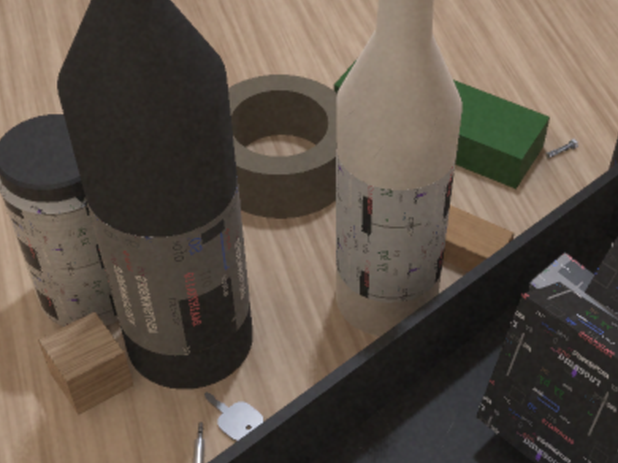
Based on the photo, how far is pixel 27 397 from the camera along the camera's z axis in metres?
0.72

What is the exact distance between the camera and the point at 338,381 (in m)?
0.63

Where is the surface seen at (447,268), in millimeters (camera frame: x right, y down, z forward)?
(105, 28, 791)

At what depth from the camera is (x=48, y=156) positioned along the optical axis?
669 millimetres

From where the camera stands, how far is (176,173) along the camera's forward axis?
22.62 inches

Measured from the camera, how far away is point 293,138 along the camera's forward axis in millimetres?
888

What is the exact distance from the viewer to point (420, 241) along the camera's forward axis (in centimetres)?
67.7

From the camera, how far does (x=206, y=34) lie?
0.98 meters

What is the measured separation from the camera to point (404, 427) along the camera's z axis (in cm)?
69.3

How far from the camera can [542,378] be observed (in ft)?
2.02
